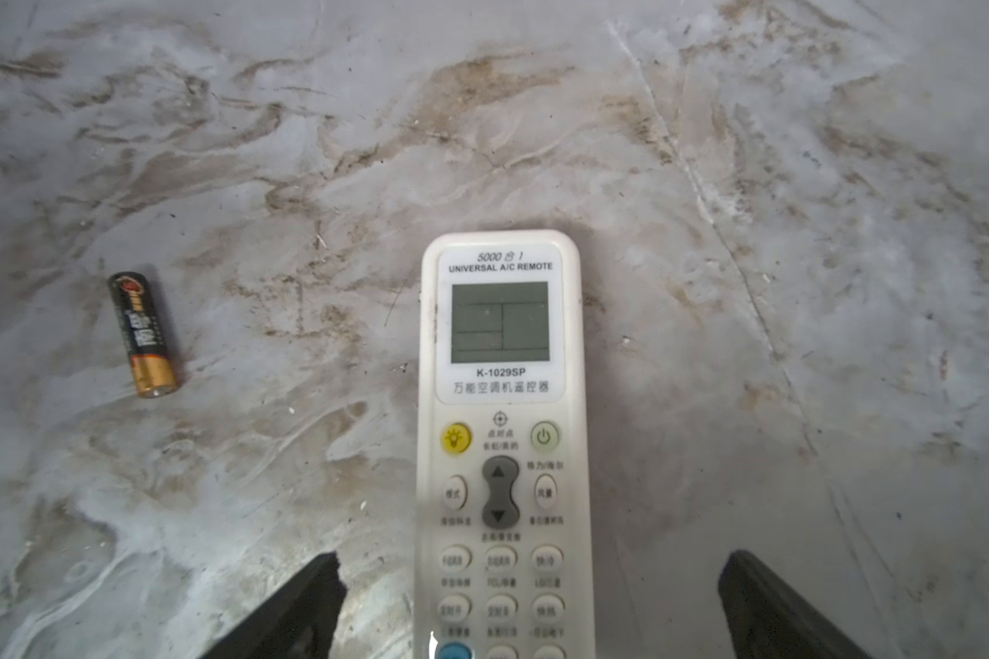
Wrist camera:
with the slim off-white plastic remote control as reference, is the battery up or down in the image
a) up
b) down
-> a
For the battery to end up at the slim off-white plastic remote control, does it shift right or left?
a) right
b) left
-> a
